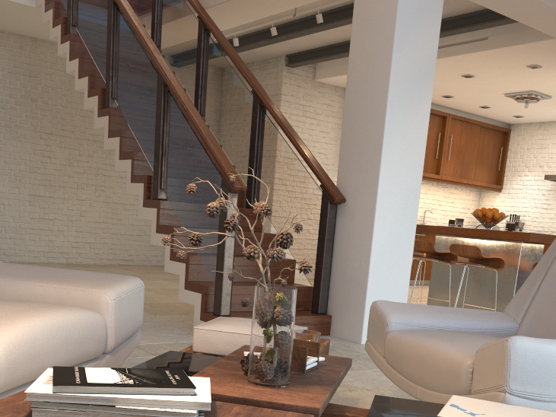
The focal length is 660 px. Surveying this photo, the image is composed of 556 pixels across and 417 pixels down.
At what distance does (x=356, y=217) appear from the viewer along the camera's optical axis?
4966 millimetres

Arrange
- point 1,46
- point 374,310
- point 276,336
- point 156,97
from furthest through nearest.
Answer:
point 1,46, point 156,97, point 374,310, point 276,336

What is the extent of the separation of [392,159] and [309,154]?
758 millimetres

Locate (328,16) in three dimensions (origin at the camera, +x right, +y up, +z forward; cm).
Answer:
(54, 198, 765)

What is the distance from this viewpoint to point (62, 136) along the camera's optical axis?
9.39m

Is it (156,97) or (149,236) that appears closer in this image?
(156,97)

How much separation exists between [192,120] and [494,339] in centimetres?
293

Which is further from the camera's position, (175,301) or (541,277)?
(175,301)

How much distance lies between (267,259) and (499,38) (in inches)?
256

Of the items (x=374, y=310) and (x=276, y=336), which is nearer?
(x=276, y=336)

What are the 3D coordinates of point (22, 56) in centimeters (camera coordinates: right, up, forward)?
(-325, 187, 908)

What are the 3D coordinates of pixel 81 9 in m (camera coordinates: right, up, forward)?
(-1.87, 1.83, 6.86)

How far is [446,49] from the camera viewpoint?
8117 mm

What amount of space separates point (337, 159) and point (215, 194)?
5751mm

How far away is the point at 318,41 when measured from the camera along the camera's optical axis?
29.0ft

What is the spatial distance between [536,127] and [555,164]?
0.76 meters

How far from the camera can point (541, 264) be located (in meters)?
3.06

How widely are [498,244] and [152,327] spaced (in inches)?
136

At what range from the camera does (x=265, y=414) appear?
1522 mm

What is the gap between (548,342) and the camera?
217 cm

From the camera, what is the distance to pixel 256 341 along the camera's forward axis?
1787 mm

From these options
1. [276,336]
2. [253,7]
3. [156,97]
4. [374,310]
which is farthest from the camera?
[253,7]

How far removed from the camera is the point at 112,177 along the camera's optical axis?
981 cm
